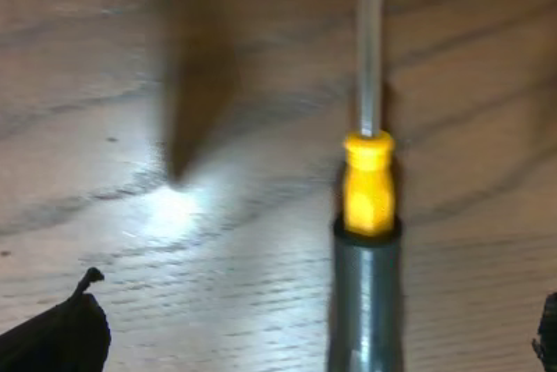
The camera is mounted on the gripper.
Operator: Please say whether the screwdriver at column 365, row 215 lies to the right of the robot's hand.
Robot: Yes
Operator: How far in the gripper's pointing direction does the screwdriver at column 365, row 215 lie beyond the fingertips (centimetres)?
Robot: Approximately 1.9 centimetres
